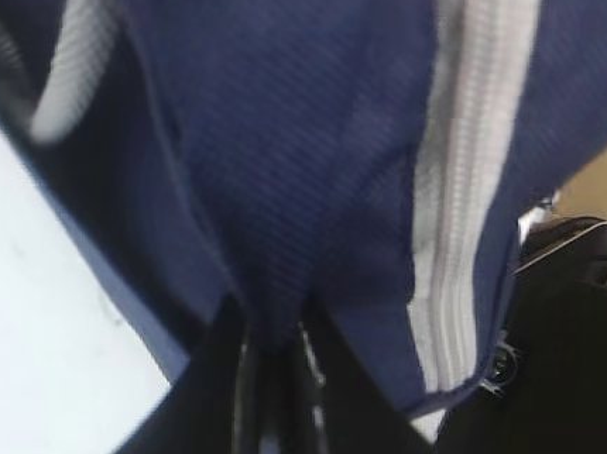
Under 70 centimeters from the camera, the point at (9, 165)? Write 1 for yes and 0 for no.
1
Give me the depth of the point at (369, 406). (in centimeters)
~8.5 centimeters
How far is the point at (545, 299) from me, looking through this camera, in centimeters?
~97.8 centimeters
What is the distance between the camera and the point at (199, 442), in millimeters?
~76 millimeters
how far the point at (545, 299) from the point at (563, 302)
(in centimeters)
~3.2 centimeters
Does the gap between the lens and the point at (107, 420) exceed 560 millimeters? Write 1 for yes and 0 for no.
0
